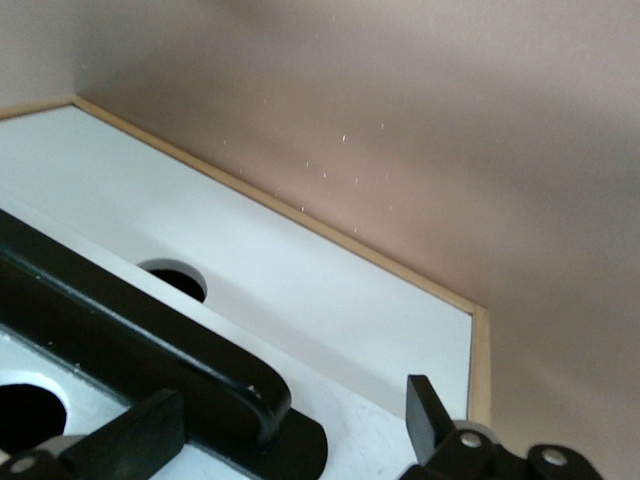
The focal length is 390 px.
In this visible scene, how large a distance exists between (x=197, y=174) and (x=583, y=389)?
311 mm

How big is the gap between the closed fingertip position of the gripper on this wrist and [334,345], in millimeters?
48

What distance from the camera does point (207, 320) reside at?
17.4cm

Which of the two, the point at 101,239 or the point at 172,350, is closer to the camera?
the point at 172,350

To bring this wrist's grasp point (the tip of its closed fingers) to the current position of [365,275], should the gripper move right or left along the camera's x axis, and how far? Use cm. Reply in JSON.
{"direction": "right", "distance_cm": 3.9}

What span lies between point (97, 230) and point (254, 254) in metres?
0.089

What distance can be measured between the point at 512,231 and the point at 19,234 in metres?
0.244

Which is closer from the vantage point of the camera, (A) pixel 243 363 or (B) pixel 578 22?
(A) pixel 243 363

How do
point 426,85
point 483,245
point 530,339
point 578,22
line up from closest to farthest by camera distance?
point 578,22, point 426,85, point 483,245, point 530,339

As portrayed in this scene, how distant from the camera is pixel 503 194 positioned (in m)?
0.220

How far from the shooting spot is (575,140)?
0.637 feet

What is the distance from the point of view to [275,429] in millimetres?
134

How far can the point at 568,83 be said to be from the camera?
183mm

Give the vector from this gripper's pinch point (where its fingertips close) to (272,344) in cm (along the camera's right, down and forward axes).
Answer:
(-1.5, -0.7, 3.4)

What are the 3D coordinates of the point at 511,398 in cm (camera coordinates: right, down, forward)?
(14.4, 12.0, 29.2)

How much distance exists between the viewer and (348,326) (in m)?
0.220

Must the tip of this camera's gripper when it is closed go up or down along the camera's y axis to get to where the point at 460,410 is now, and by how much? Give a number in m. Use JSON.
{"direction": "down", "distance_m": 0.027}

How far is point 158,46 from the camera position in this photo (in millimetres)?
248

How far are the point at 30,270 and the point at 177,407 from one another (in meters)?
0.074

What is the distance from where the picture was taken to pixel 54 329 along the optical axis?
0.144 metres

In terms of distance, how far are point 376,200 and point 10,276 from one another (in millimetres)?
189

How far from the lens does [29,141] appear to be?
0.254 meters

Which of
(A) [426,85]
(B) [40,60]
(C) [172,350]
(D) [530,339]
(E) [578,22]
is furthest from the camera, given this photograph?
(B) [40,60]

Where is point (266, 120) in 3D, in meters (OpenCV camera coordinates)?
(-0.036, -0.078, 0.248)

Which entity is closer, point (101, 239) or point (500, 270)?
point (101, 239)

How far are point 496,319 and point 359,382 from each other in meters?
0.121

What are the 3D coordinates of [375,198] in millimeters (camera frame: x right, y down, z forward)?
(34, -28, 248)
